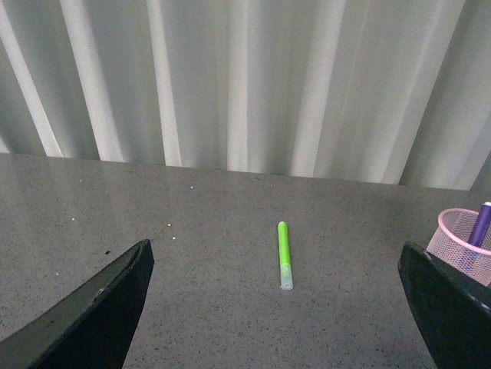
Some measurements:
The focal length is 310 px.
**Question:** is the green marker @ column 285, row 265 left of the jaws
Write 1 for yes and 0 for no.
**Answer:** 0

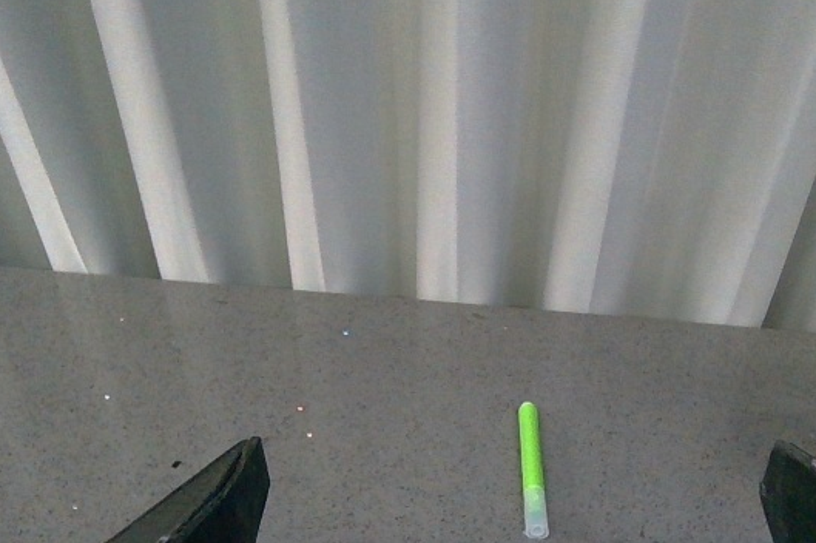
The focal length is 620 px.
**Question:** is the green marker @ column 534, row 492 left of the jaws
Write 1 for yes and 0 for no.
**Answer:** 0

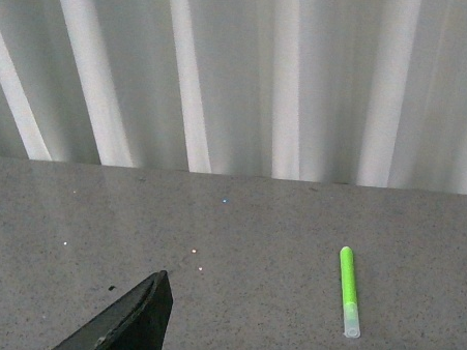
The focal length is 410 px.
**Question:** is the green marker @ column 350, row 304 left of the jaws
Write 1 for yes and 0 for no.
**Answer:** 0

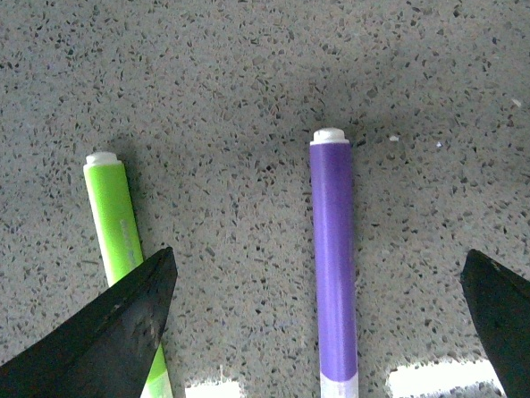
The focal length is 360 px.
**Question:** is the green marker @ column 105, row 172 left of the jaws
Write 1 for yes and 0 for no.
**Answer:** 1

